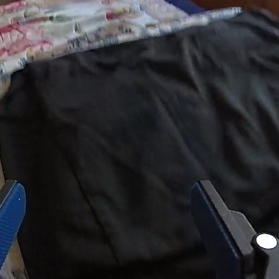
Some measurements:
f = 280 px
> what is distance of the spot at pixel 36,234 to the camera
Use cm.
About 17.7 centimetres.
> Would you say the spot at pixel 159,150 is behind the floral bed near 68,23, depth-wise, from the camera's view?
No.
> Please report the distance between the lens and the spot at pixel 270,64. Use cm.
About 32.5 centimetres.
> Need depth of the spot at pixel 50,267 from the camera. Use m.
About 0.163 metres.
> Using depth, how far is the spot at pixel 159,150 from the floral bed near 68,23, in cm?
About 91.1 centimetres.
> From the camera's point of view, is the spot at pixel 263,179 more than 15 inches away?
No.
